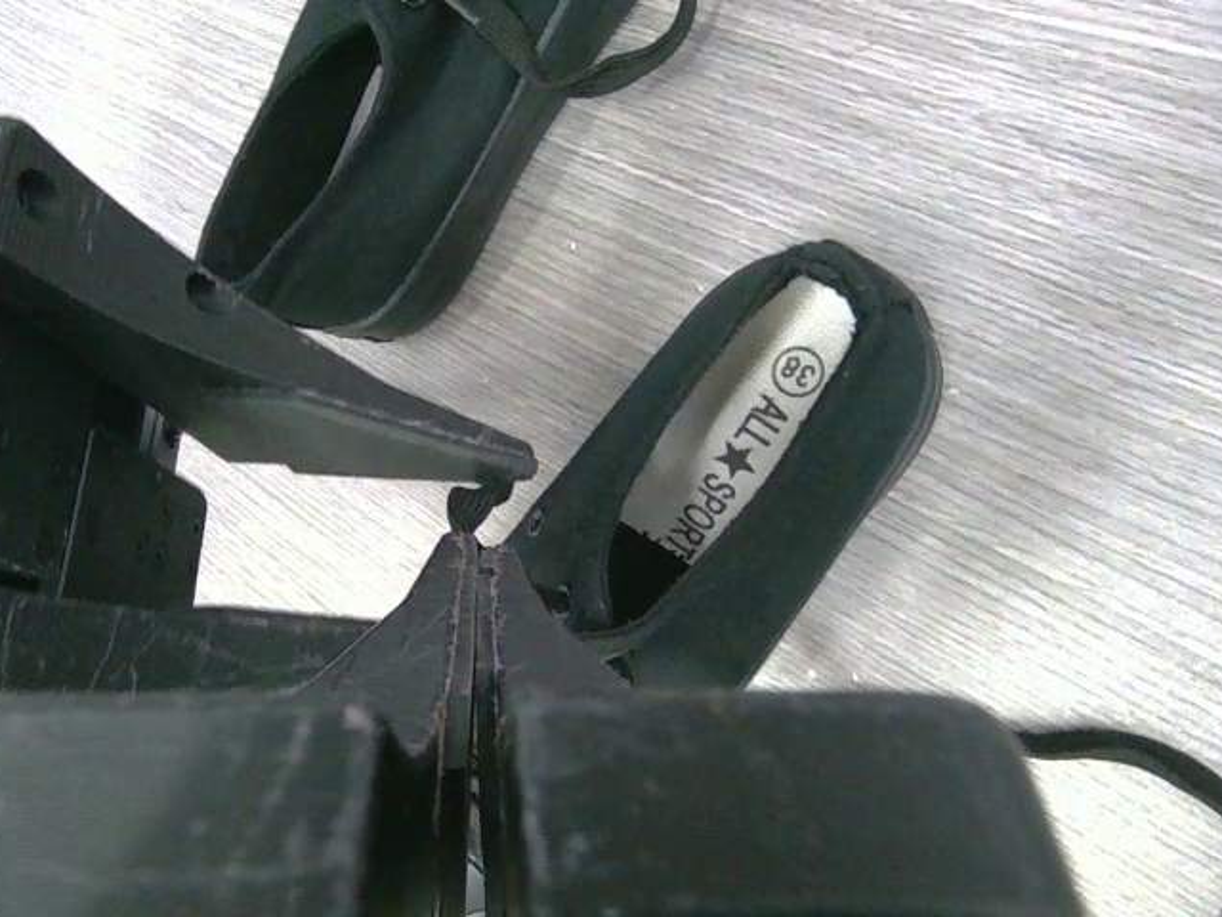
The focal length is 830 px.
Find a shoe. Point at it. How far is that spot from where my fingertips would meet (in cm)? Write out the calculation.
Where the fingertips would meet: pixel (478, 555), depth ≈ 14.9 cm
Shoe: pixel (678, 539), depth ≈ 23.2 cm
Ahead = object depth - fingertip depth = 23.2 - 14.9 = 8.3 cm
Right of the fingertips ≈ 5.5 cm
Down from the fingertips ≈ 0.5 cm
Distance = √(ahead² + right² + down²) = √(8.3² + 5.5² + 0.5²) = 10.0 cm
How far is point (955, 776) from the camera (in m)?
0.032
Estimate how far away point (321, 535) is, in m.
0.325
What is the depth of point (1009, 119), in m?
0.204
